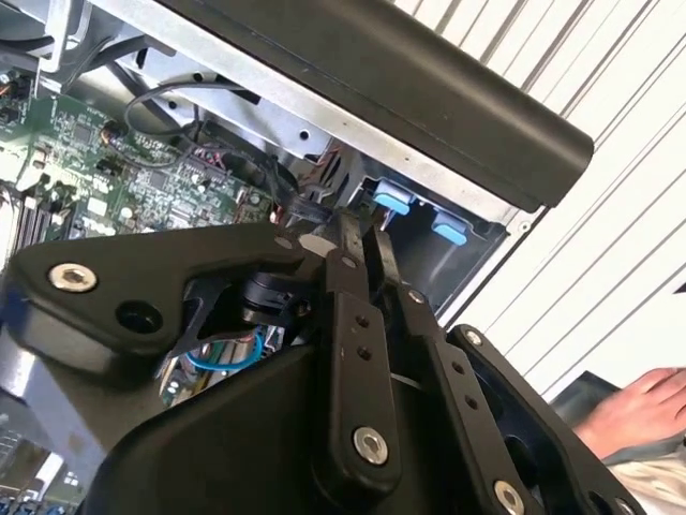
* **camera-to-point at (x=615, y=303) distance:** 16 inches
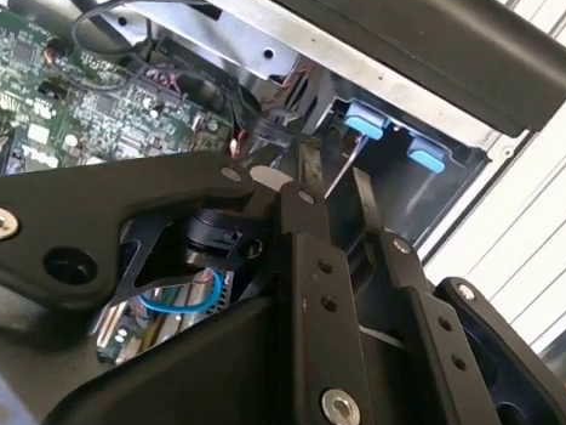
* **camera-to-point at (x=199, y=132) distance:** 14 inches
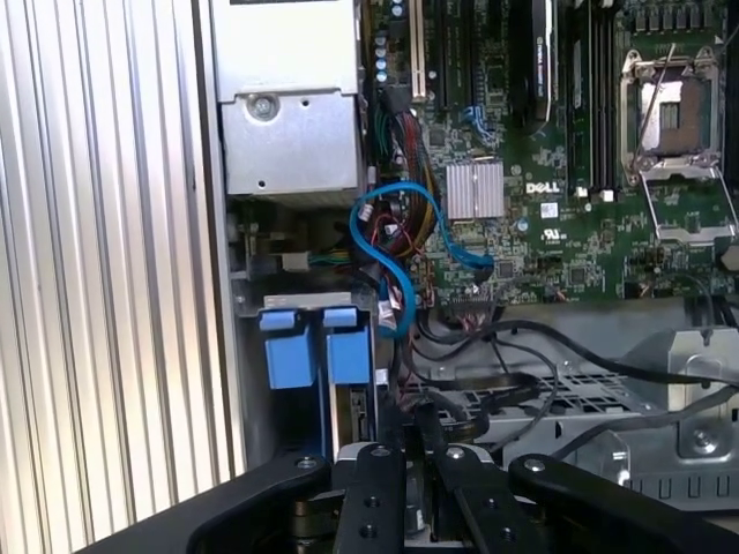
* **camera-to-point at (x=403, y=377) distance:** 15 inches
